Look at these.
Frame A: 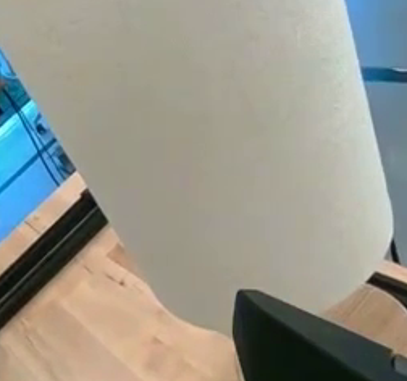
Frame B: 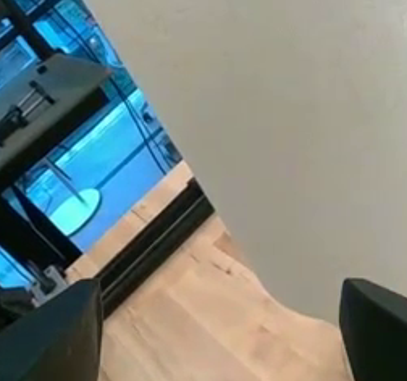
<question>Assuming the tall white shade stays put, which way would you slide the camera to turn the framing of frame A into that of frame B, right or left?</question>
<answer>left</answer>
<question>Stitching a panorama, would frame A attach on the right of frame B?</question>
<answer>yes</answer>
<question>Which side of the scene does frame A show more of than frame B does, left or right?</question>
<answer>right</answer>
